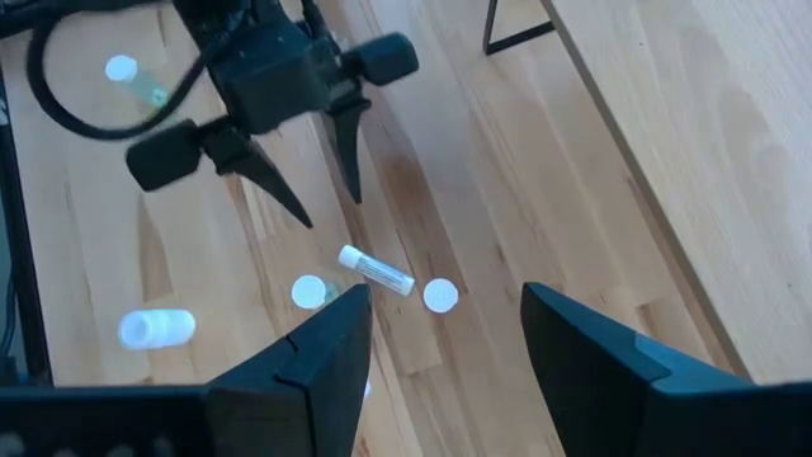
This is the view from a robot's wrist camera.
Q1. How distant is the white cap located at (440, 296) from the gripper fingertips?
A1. 28 centimeters in a straight line.

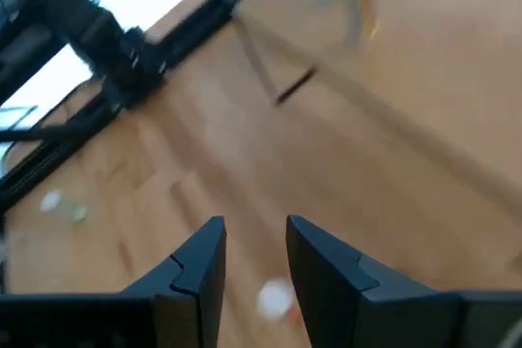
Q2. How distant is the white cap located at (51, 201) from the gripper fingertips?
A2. 43 centimeters in a straight line.

